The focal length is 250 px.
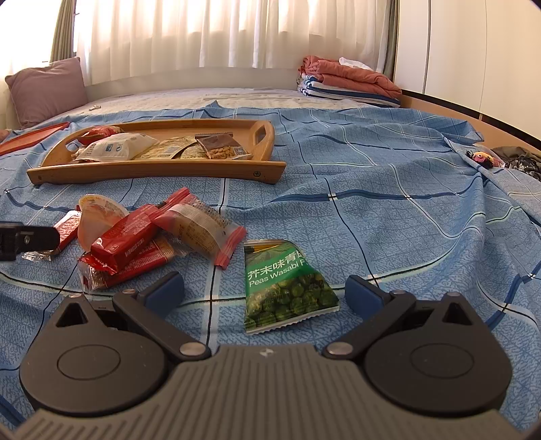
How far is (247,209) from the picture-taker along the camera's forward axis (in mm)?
229

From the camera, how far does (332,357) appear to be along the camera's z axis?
2.13 inches

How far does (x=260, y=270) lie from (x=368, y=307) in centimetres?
7.0

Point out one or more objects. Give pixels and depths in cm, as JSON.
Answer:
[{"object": "brown nut pack", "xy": [218, 147], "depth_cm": 31.0}]

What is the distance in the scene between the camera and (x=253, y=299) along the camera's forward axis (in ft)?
0.423

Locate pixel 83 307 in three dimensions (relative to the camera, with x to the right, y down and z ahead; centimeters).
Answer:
(-6.2, 3.1, 6.5)

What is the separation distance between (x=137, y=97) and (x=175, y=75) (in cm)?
37.2

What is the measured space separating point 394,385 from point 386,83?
1481mm

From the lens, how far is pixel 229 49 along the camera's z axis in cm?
133.7

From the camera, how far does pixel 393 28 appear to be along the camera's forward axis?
120.0cm

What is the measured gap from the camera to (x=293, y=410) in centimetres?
3.7

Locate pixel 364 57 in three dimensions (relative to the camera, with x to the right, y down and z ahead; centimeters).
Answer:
(67.9, -110.4, 142.2)

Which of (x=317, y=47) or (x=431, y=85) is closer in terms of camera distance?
(x=431, y=85)

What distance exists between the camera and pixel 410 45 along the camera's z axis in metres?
1.025

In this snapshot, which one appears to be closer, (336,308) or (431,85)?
(336,308)

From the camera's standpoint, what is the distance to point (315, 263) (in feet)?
0.554

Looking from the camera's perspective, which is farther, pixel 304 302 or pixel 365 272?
pixel 365 272

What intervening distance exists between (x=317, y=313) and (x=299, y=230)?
0.294 ft
